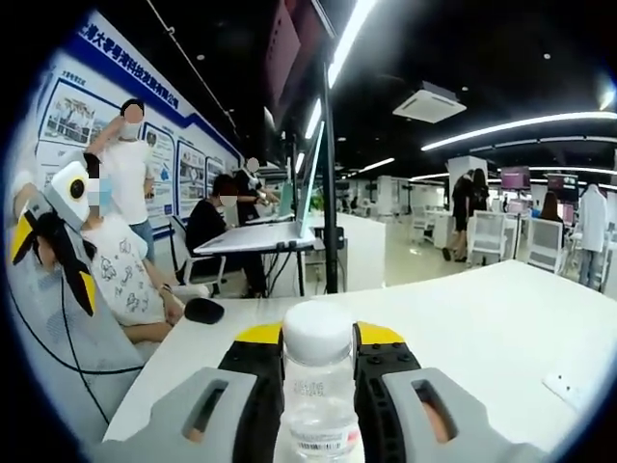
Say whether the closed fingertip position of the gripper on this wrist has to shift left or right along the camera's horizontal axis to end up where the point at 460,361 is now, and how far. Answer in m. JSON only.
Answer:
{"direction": "right", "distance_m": 0.204}

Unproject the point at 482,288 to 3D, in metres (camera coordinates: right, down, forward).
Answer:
(0.456, 0.150, 0.413)

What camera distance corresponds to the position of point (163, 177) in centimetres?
176.9

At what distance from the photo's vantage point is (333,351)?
0.269 feet

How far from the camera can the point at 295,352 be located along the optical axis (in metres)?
0.087

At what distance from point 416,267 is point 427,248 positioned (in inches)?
51.00

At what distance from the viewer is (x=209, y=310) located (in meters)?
0.360

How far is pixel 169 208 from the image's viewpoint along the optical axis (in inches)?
75.72

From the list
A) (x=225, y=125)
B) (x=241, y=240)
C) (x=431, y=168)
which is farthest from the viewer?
(x=431, y=168)

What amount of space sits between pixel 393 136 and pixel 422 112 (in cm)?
162.6

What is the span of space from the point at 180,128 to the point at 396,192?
4.789 m

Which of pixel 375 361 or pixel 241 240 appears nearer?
pixel 375 361

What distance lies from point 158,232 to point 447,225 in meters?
4.443

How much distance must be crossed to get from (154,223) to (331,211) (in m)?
2.055

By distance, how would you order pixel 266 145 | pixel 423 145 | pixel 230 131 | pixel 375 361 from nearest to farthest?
pixel 375 361 < pixel 266 145 < pixel 230 131 < pixel 423 145

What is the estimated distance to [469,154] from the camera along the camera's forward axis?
158.24 inches

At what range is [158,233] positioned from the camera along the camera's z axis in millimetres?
1695

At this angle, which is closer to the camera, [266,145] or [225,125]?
[266,145]

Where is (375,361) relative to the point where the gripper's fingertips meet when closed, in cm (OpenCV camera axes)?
(1.0, -0.8, -6.4)

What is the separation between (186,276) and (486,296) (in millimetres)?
1774

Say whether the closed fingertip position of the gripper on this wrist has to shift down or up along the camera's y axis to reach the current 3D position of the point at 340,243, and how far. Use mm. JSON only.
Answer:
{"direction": "up", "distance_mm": 31}

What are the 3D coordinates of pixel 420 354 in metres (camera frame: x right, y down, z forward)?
(0.160, 0.186, 0.247)

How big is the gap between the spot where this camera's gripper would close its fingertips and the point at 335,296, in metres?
0.360

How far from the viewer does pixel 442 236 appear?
11.393ft

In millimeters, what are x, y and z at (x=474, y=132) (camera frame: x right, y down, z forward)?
(3255, -2127, 2880)

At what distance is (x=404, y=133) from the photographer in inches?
153.82

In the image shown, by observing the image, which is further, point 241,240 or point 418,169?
point 418,169
